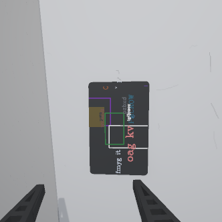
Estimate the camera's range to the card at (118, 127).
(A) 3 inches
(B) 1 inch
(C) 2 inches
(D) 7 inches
D
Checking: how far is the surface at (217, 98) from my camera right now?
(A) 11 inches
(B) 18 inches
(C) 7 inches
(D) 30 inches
C
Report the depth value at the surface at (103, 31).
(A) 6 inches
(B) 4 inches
A
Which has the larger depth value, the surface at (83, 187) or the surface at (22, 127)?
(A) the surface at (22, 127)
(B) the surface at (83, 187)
A
